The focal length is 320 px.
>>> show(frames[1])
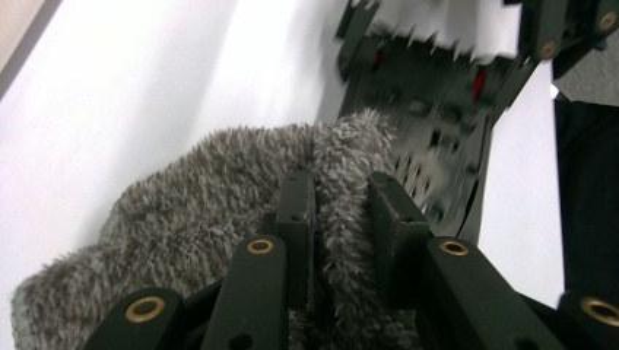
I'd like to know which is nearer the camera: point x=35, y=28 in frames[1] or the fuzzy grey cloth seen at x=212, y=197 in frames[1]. The fuzzy grey cloth seen at x=212, y=197 in frames[1].
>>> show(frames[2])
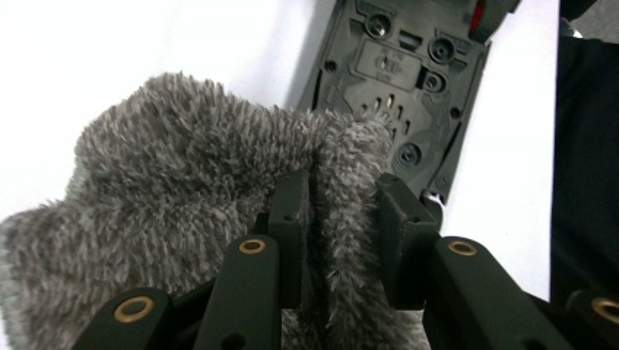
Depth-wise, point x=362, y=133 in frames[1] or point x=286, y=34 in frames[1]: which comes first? Point x=362, y=133 in frames[1].
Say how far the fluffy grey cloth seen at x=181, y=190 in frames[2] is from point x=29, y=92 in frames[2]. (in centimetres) 10.4 cm.
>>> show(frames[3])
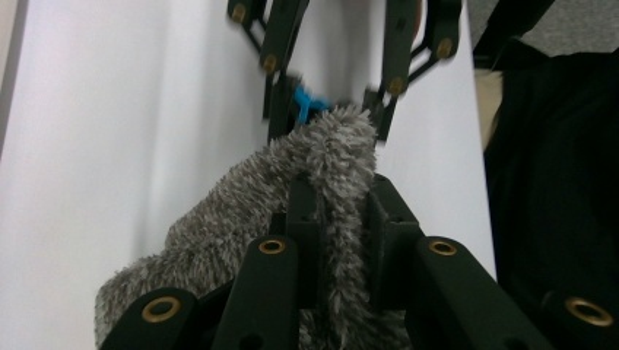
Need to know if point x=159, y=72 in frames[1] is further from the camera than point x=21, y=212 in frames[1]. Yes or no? Yes.
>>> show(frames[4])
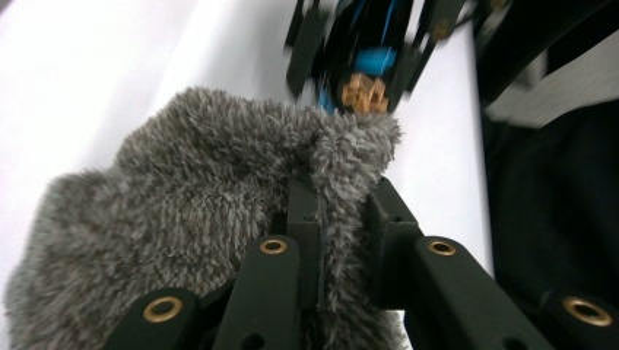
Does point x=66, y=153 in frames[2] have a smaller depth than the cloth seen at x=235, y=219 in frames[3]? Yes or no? No.
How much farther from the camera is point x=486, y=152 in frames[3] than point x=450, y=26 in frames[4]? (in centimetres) 18.2 cm.
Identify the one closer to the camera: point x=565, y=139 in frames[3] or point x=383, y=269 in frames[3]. Point x=383, y=269 in frames[3].
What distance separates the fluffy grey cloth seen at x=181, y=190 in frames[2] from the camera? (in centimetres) 10.4 cm.
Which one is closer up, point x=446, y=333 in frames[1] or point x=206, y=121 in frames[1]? Point x=446, y=333 in frames[1].
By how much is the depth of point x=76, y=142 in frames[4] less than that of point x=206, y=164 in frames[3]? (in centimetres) 3.5 cm.
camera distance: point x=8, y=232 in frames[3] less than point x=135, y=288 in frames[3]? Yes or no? No.
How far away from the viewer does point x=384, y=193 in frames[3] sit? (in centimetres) 9.1 cm.
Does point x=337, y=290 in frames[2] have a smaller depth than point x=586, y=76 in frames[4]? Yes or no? Yes.
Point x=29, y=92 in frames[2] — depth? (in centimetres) 14.4 cm.
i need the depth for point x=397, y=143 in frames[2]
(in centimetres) 12.5 cm.
